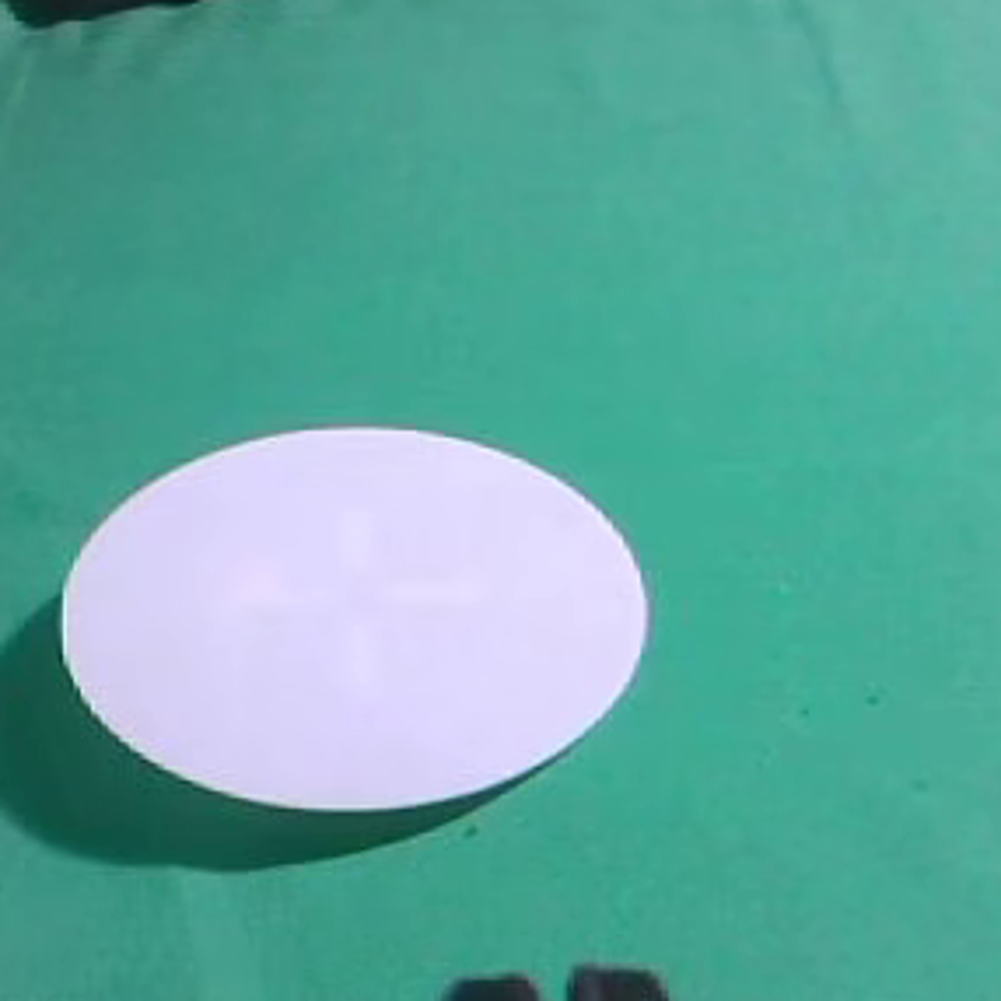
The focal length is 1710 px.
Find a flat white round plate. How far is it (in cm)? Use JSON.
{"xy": [358, 621], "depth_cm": 31.8}
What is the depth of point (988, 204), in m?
0.427
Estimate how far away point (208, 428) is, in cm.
38.2
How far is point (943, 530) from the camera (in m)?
0.332
